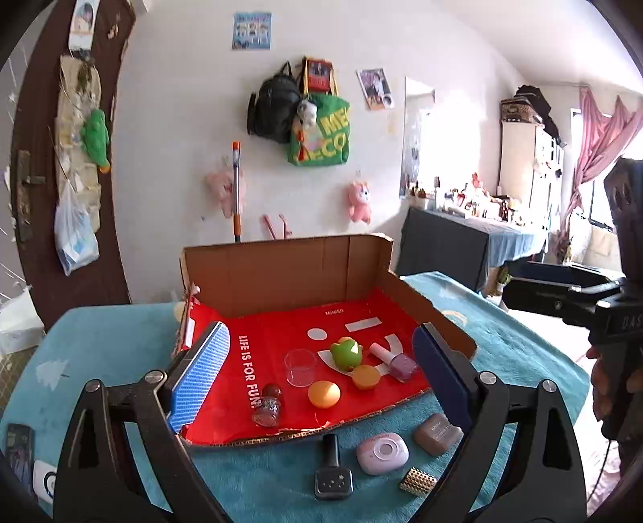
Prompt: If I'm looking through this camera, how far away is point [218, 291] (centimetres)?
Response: 38.7

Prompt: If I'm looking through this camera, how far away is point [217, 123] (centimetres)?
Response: 104.7

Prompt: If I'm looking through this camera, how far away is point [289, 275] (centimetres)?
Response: 42.3

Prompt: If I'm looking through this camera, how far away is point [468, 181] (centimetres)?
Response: 171.1

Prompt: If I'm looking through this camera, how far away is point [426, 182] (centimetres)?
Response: 162.1

